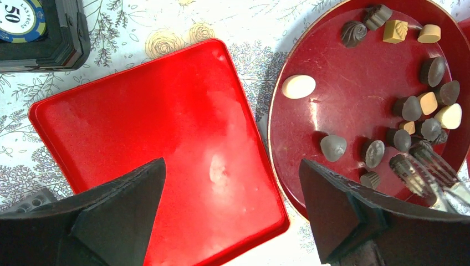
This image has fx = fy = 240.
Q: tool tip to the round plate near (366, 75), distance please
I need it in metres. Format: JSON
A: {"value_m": 0.243}
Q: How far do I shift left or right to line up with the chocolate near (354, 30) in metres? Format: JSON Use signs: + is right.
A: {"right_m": 0.136}
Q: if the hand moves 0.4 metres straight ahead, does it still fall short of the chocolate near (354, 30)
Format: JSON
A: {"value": false}
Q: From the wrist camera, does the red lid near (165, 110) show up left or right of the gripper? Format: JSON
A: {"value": "left"}
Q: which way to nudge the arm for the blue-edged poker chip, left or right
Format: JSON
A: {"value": "left"}
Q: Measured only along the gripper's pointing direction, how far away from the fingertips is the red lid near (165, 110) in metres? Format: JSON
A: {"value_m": 0.102}
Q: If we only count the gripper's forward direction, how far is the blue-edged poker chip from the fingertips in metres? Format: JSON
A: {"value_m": 0.099}
